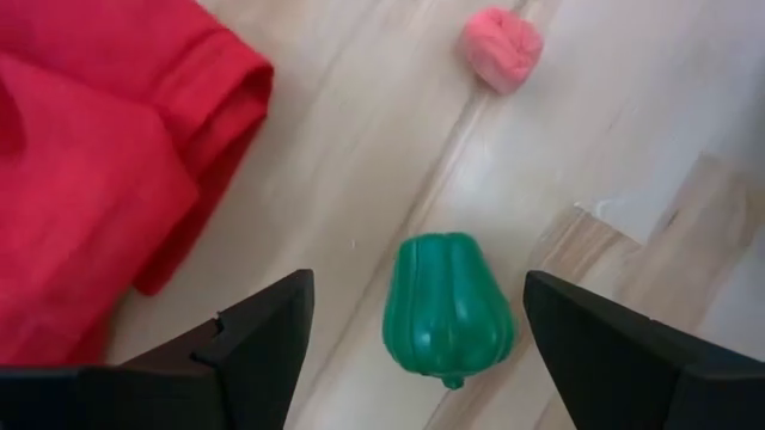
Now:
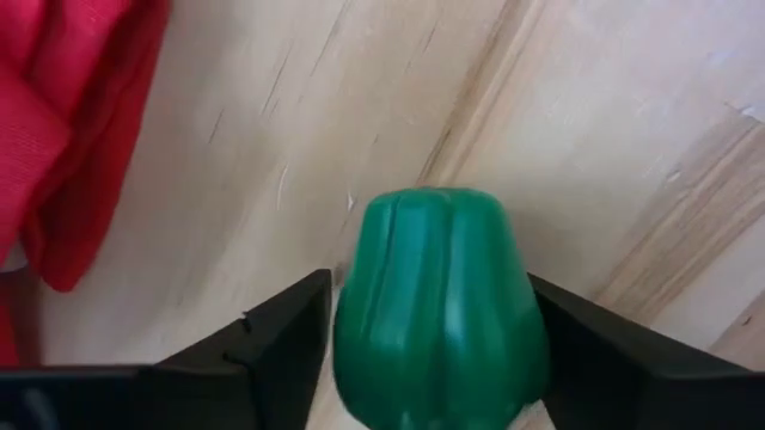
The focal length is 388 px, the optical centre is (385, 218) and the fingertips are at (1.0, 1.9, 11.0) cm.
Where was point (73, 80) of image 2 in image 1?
[205, 159]
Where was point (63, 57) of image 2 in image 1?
[201, 146]
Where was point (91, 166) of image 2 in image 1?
[197, 210]
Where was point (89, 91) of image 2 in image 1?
[211, 166]
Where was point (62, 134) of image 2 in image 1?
[194, 188]
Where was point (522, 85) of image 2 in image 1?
[457, 180]
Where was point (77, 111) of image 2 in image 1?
[201, 176]
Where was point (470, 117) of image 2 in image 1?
[427, 196]
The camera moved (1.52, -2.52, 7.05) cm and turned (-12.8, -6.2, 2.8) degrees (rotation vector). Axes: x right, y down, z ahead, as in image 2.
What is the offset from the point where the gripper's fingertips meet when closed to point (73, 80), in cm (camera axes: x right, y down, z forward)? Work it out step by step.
Match in image 1: (205, 159)
Lens distortion: small
Without the rotation = (205, 159) rotated by (12.8, 6.2, -2.8) degrees = (240, 79)
Disparity in x = 240 - 73 = 167 px
Pixels from centre = 240 - 385 = -145 px
Depth = (focal length × move right - pixels from centre × move ahead) / disparity = (388 × 1.52 - (-145) × 7.05) / 167 = (589.76 - (-1022.25)) / 167 = 1612.01 / 167 = 9.7 cm
Right of the camera ≈ -7.9 cm
Down from the camera ≈ -3.5 cm
From the fingertips = (right, down, depth) - fingertips = (-7.9, -3.5, 9.7) - (1.0, 1.9, 11.0) = (-8.9, -5.4, -1.3) cm
Would the fingertips close on that exact spot? no
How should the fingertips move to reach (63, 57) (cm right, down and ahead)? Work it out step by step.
Match in image 1: (201, 146)
Lens distortion: small
Without the rotation = (201, 146) rotated by (12.8, 6.2, -2.8) degrees = (235, 65)
Disparity in x = 235 - 63 = 172 px
Pixels from centre = 235 - 385 = -150 px
Depth = (focal length × move right - pixels from centre × move ahead) / disparity = (388 × 1.52 - (-150) × 7.05) / 172 = (589.76 - (-1057.5)) / 172 = 1647.26 / 172 = 9.6 cm
Right of the camera = (x - centre x) × depth / focal length = (63 - 385) × 9.6 / 388 = -8.0 cm
Down from the camera = (y - centre y) × depth / focal length = (57 - 218) × 9.6 / 388 = -4.0 cm
From the fingertips = (right, down, depth) - fingertips = (-8.0, -4.0, 9.6) - (1.0, 1.9, 11.0) = (-9.0, -5.9, -1.4) cm
Would the fingertips close on that exact spot? no
